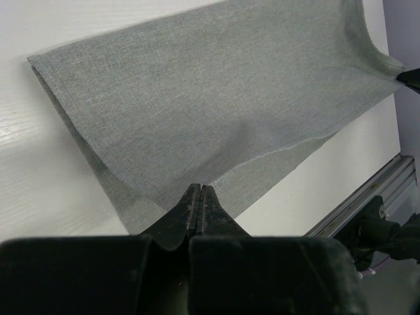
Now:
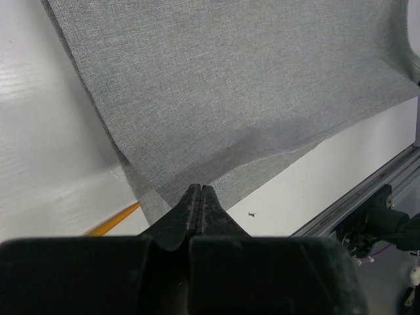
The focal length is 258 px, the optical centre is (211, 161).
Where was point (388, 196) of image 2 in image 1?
[380, 207]
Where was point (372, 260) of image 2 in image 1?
[373, 273]
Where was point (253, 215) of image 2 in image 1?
hidden
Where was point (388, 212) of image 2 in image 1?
[380, 223]
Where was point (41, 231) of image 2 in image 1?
hidden
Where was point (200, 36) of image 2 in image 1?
[173, 85]
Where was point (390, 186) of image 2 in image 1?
[380, 197]
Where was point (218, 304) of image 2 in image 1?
on the gripper
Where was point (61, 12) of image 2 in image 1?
[53, 84]
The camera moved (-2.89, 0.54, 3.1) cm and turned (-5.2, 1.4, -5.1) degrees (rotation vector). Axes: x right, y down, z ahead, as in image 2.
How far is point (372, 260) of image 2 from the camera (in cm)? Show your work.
Match in image 1: (373, 273)
Lens distortion: small
Without the rotation = (373, 273) rotated by (5.2, -1.4, 5.1) degrees = (350, 258)
Shift in x = 350 - 372 = -22 px
Pixels from centre = 350 - 211 = 139 px
Depth = (focal length × move right - pixels from centre × move ahead) / shift = (258 × (-2.89) - 139 × 3.1) / (-22) = (-745.62 - 430.9) / (-22) = -1176.52 / (-22) = 53.5 cm
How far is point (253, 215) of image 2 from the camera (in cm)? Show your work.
Match in image 1: hidden, so can't triangulate
Depth ≈ 32.8 cm
